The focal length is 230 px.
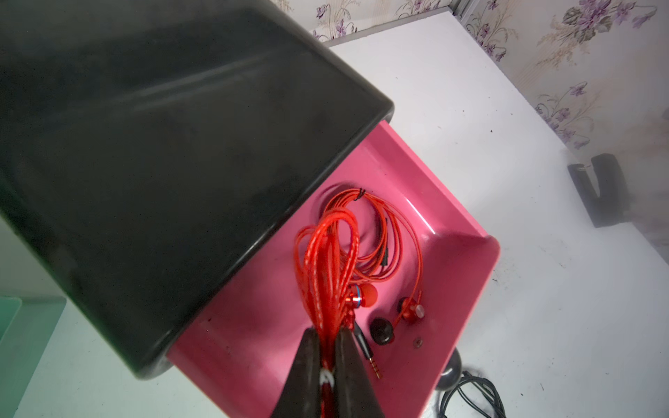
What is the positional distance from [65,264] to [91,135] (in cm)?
5.3

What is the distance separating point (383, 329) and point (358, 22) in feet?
1.64

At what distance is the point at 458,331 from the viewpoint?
0.14 metres

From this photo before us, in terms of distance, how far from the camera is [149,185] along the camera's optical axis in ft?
0.34

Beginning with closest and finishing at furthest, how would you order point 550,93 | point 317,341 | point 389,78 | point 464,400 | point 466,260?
point 317,341
point 466,260
point 464,400
point 389,78
point 550,93

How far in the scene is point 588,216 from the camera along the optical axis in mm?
375

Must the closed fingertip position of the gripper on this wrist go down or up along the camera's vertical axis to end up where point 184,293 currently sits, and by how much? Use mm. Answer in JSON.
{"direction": "up", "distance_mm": 18}

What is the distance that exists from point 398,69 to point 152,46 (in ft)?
1.28

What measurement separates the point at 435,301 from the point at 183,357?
151 millimetres

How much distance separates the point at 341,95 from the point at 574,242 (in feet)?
1.44

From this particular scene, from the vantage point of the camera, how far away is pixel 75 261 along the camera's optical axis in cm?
9.0

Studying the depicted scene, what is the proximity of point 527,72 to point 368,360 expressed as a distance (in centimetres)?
62.3

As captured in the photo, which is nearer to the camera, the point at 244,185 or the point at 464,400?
the point at 244,185

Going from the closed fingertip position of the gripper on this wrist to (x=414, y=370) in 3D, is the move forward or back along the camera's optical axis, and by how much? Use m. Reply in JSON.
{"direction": "forward", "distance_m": 0.045}

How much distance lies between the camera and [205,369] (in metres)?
0.11

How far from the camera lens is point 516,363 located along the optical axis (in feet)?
0.94

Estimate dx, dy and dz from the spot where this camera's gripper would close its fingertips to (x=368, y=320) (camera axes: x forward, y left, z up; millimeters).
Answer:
(65, -26, -23)

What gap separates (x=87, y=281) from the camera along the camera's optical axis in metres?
0.09

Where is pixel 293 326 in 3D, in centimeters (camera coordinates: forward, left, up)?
(14.9, 2.4, -7.2)

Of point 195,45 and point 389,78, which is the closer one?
point 195,45

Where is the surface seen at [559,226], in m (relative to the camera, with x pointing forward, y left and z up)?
(0.359, -0.351, -0.029)

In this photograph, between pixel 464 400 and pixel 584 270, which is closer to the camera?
pixel 464 400

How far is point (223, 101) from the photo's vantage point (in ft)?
0.40

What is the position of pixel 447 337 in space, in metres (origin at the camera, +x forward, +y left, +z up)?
(0.140, -0.070, -0.073)

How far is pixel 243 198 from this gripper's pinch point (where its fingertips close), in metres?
0.07

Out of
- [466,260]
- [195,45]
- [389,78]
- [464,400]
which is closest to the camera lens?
[195,45]

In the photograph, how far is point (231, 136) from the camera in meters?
0.12
